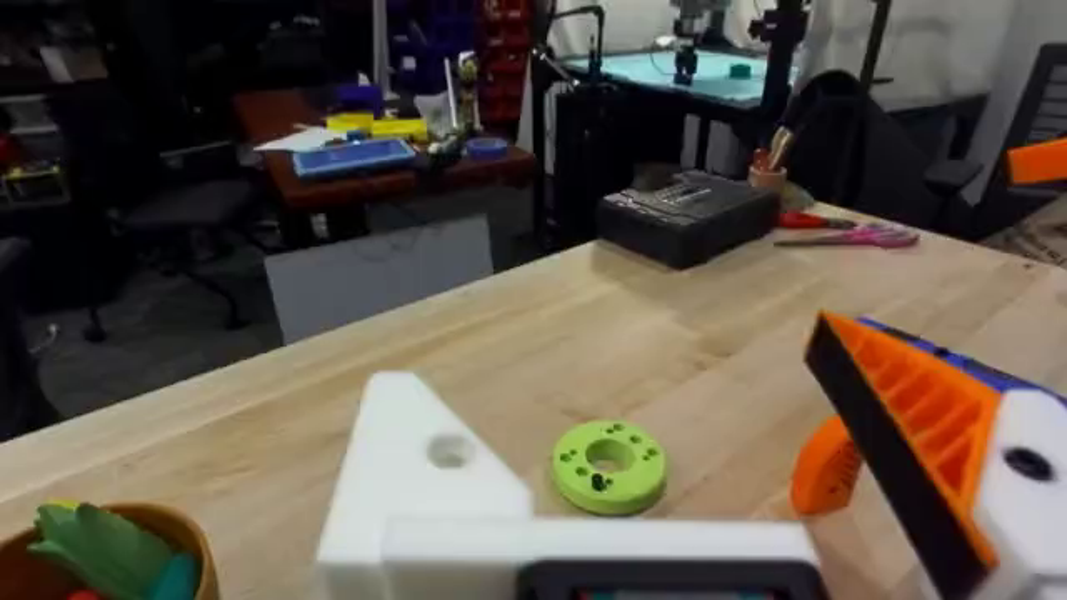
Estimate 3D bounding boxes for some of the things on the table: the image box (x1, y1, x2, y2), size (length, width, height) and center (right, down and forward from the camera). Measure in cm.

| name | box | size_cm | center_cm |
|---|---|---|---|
| green round disc | [552, 420, 667, 515] | [8.6, 7.8, 2.5] | [5.7, 13.1, 47.0] |

